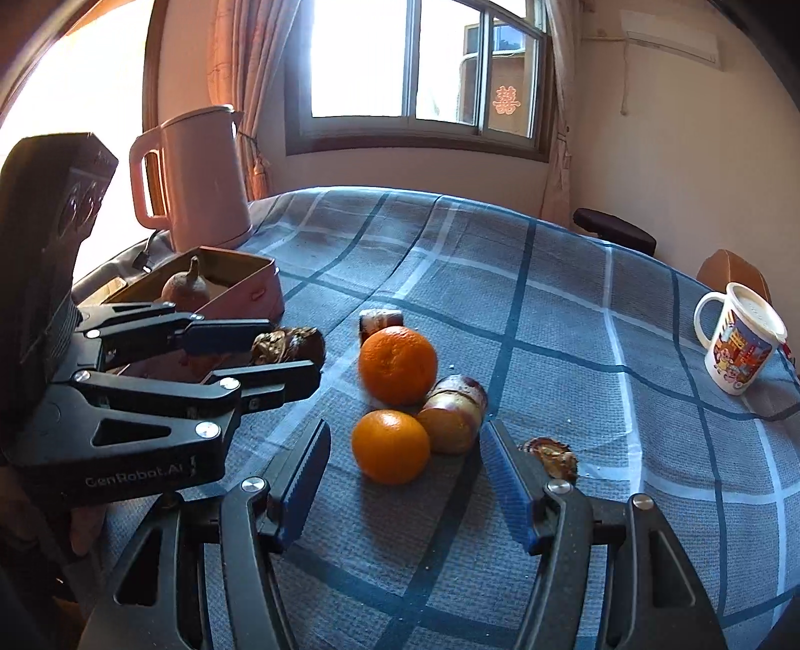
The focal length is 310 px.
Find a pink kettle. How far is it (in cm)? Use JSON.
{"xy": [195, 145], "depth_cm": 28.4}
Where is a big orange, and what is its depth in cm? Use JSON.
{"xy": [398, 364], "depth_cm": 16.8}
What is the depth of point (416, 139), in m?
1.22
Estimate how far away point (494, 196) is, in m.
1.72
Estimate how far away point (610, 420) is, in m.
0.17
